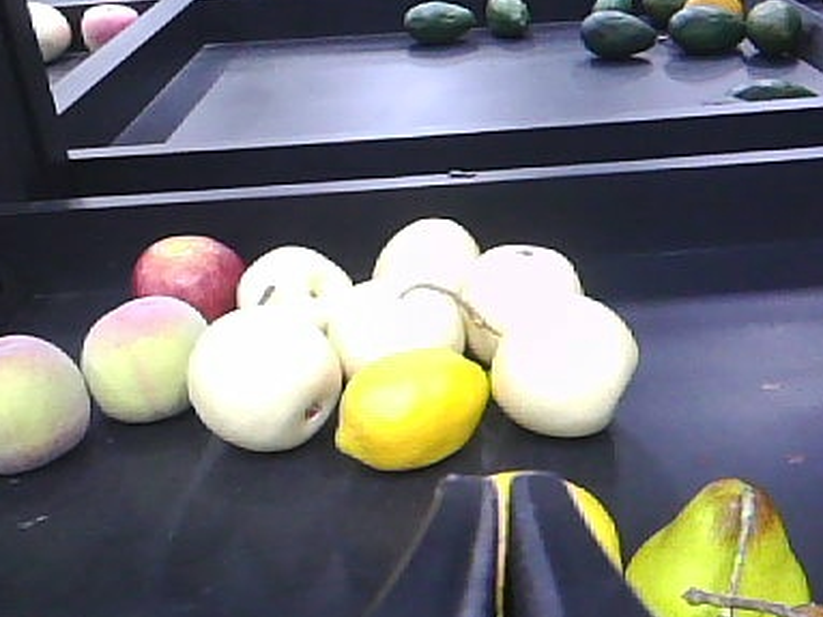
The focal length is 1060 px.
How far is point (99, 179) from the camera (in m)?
0.915
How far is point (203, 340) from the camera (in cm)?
61.5
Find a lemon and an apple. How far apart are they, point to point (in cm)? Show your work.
Lemon: at (415, 403), depth ≈ 57.8 cm
Apple: at (18, 409), depth ≈ 60.3 cm
Offset across the image ≈ 22.5 cm
Depth offset = 60.3 − 57.8 = 2.5 cm
Distance = √(offset across the image² + depth offset²) = √(22.5² + 2.5²) = 22.6 cm
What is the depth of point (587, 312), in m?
0.608
